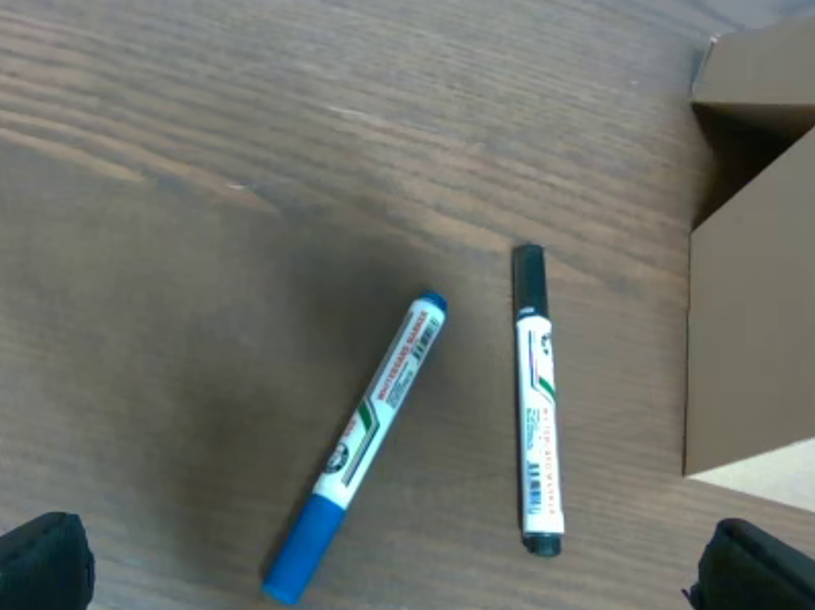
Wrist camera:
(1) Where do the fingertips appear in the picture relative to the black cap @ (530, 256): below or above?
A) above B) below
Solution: B
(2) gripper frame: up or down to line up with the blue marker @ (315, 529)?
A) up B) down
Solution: B
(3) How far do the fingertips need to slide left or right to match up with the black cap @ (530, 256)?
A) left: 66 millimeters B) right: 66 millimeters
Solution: B
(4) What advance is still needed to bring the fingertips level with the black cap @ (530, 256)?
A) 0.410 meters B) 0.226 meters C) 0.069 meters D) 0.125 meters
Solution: B
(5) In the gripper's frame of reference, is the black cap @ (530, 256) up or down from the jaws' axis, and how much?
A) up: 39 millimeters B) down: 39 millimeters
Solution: B
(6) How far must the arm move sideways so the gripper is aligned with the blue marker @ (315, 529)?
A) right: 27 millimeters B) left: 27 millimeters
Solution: B
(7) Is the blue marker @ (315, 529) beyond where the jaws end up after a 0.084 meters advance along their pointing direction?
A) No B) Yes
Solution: B
